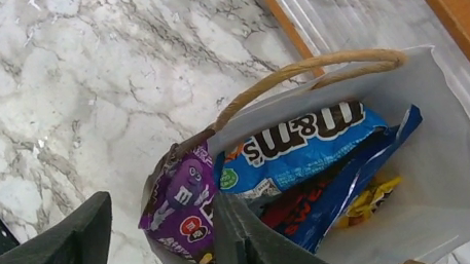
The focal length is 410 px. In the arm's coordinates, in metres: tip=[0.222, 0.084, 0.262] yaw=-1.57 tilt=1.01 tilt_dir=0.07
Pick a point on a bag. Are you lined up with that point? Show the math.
Bag: at (457, 179)
Going straight down, the gripper lands at: (173, 199)
Error right in the picture ~ 0.142 m
Error up in the picture ~ 0.009 m
Picture right, in the arm's axes = (cos(yaw), sin(yaw)) = (cos(-1.57), sin(-1.57)) = (0.001, -1.000)
Picture up, in the arm's axes = (-sin(yaw), cos(yaw)) = (1.000, 0.001)
Move = error right * picture right + error up * picture up = 0.142 * (0.001, -1.000) + 0.009 * (1.000, 0.001) = (0.009, -0.142) m
New position = tip + move = (0.222, 0.084) + (0.009, -0.142) = (0.231, -0.058) m
Distance to move = sqrt(0.009**2 + (-0.142)**2) = 0.142 m
Lined up (within 0.02 m)? 0.142 >= 0.02, so no
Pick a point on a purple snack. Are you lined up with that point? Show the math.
Purple snack: at (184, 204)
Going straight down, the gripper lands at: (173, 199)
Error right in the picture ~ 0.005 m
Error up in the picture ~ -0.002 m
Picture right, in the arm's axes = (cos(yaw), sin(yaw)) = (cos(-1.57), sin(-1.57)) = (0.001, -1.000)
Picture up, in the arm's axes = (-sin(yaw), cos(yaw)) = (1.000, 0.001)
Move = error right * picture right + error up * picture up = 0.005 * (0.001, -1.000) + (-0.002) * (1.000, 0.001) = (-0.002, -0.005) m
New position = tip + move = (0.222, 0.084) + (-0.002, -0.005) = (0.220, 0.079) m
Distance to move = sqrt((-0.002)**2 + (-0.005)**2) = 0.005 m
Lined up (within 0.02 m)? 0.005 < 0.02, so yes
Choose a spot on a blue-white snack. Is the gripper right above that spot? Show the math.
Blue-white snack: at (313, 148)
Going straight down, the gripper lands at: (173, 199)
Error right in the picture ~ 0.079 m
Error up in the picture ~ 0.031 m
Picture right, in the arm's axes = (cos(yaw), sin(yaw)) = (cos(-1.57), sin(-1.57)) = (0.001, -1.000)
Picture up, in the arm's axes = (-sin(yaw), cos(yaw)) = (1.000, 0.001)
Move = error right * picture right + error up * picture up = 0.079 * (0.001, -1.000) + 0.031 * (1.000, 0.001) = (0.031, -0.079) m
New position = tip + move = (0.222, 0.084) + (0.031, -0.079) = (0.253, 0.005) m
Distance to move = sqrt(0.031**2 + (-0.079)**2) = 0.085 m
Lined up (within 0.02 m)? 0.085 >= 0.02, so no
